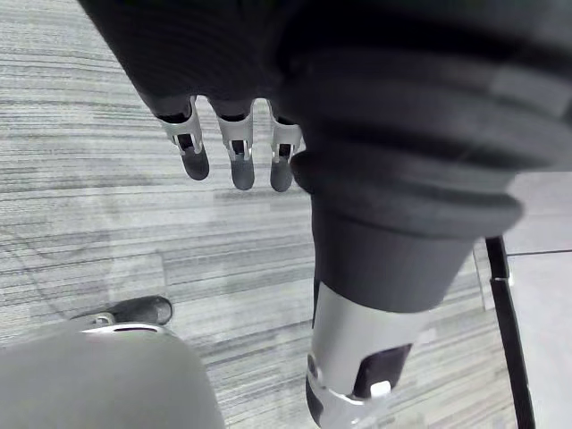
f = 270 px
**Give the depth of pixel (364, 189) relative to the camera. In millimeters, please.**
49 mm.

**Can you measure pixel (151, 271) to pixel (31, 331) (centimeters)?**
22.4 cm.

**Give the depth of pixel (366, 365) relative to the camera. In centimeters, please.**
6.5 cm.

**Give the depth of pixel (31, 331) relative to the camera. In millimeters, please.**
492 mm.

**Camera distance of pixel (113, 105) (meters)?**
0.605 m.

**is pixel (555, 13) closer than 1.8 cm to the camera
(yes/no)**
No.

